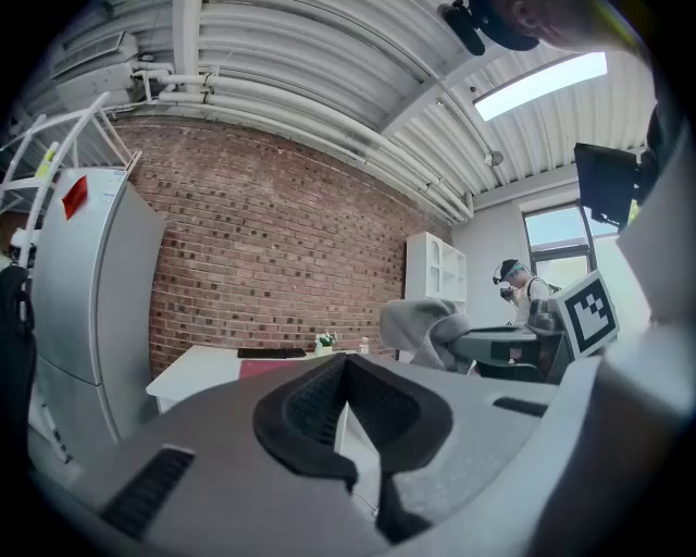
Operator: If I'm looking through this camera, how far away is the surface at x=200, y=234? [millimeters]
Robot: Somewhere near 866 millimeters.
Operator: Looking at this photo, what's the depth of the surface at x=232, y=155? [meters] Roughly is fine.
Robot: Depth: 0.97 meters.
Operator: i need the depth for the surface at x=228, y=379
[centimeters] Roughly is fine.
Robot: It's 57 centimeters away.
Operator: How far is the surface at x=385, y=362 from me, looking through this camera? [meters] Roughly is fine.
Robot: Roughly 0.09 meters from the viewpoint.
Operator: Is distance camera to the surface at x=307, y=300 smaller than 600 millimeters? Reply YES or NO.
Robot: NO
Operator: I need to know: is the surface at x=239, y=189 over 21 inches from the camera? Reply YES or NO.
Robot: YES
